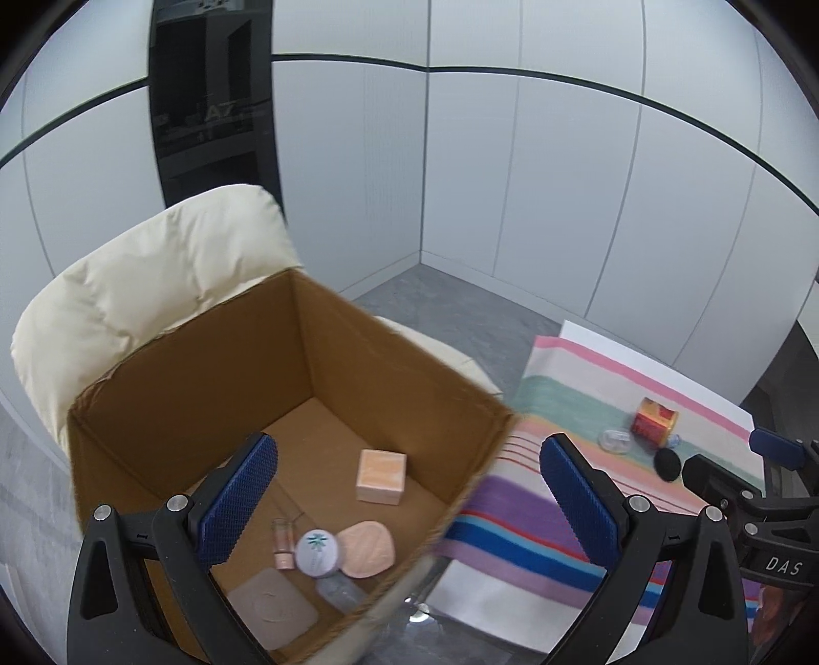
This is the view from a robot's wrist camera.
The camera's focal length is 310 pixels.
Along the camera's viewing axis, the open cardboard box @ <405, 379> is 10.9 in out.
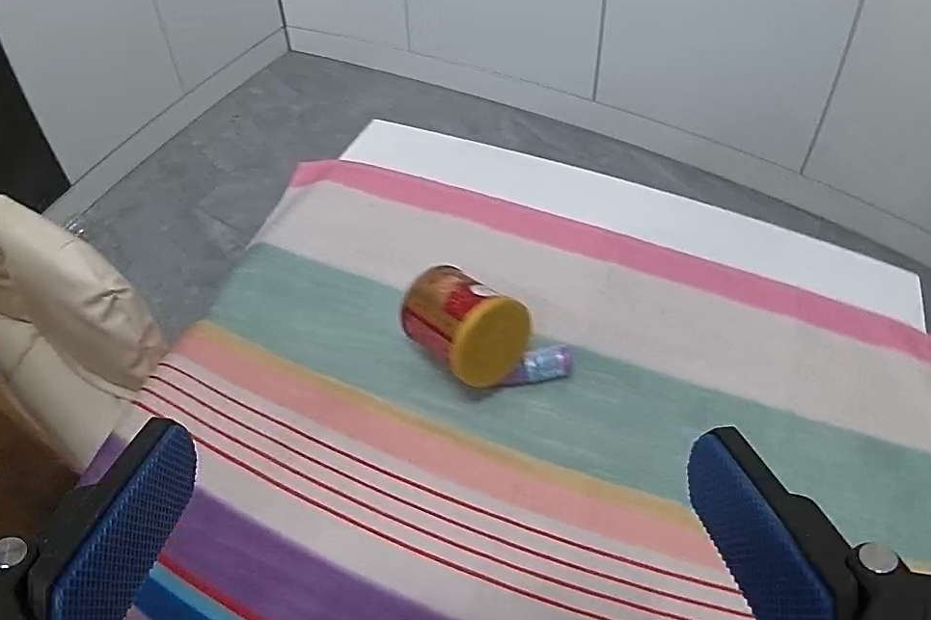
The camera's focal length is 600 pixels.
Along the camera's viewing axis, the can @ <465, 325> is 12.9 in out.
